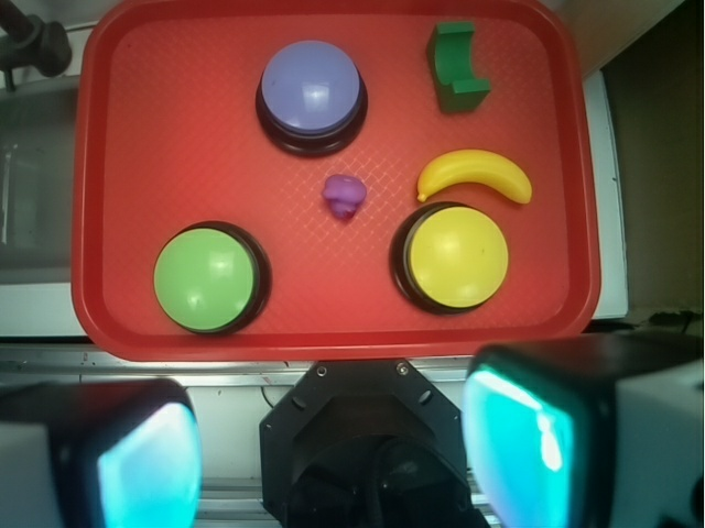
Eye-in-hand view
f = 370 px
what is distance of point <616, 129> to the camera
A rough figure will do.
30 centimetres.
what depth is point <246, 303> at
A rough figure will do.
25 centimetres.
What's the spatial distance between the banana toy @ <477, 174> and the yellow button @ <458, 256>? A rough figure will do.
7 centimetres.
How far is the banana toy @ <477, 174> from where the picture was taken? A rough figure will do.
27 centimetres.
